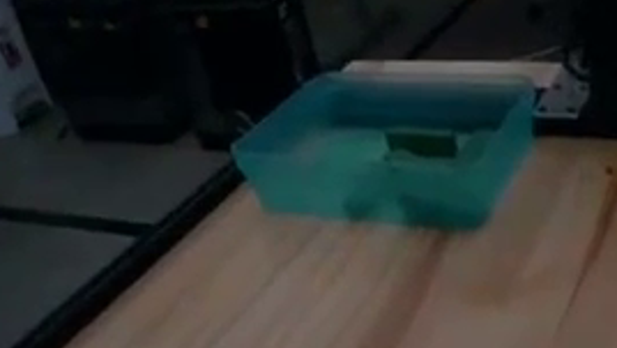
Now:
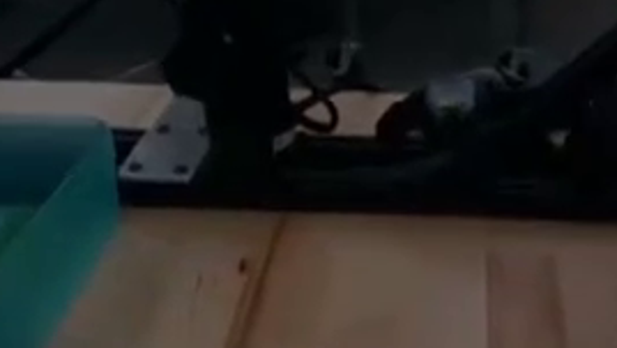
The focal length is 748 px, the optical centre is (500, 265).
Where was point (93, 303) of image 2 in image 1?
[520, 186]
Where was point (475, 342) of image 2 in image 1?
out of view
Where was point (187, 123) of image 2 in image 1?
[572, 83]
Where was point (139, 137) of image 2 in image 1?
[543, 92]
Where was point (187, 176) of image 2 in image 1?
[575, 114]
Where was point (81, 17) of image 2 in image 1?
[448, 28]
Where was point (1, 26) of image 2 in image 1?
[391, 38]
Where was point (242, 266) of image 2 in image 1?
[609, 170]
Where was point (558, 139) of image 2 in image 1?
out of view
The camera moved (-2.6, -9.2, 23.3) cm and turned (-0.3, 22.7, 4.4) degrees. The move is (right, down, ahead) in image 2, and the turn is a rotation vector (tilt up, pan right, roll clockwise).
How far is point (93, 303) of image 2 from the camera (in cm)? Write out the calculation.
Match in image 1: (520, 186)
Lens distortion: small
With the camera's turn undone = (520, 186) rotated by (0.3, -22.7, -4.4) degrees = (204, 187)
Parallax in y = 187 - 303 = -116 px
Pixels from centre = 187 - 265 = -78 px
Depth = (focal length * move down - pixels from centre * move ahead) / parallax = (748 * (-9.2) - (-78) * 23.3) / (-116) = (-6881.6 - (-1817.4)) / (-116) = -5064.2 / (-116) = 43.7 cm
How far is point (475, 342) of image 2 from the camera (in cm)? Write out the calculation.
Match in image 1: out of view, so can't triangulate
Depth ~ 42.8 cm
